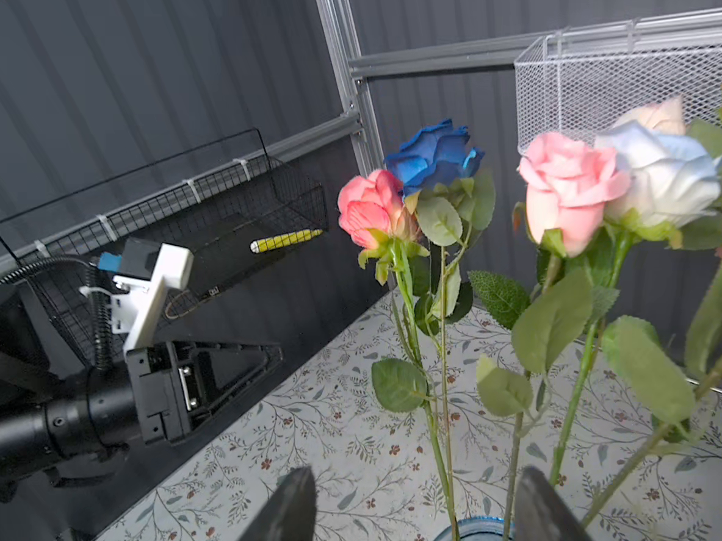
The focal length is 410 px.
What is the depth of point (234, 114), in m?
0.687
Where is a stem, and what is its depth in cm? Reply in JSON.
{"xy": [719, 368], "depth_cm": 17.7}
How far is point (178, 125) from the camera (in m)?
0.626
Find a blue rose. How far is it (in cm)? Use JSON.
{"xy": [434, 160], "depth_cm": 24.8}
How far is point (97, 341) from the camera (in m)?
0.311
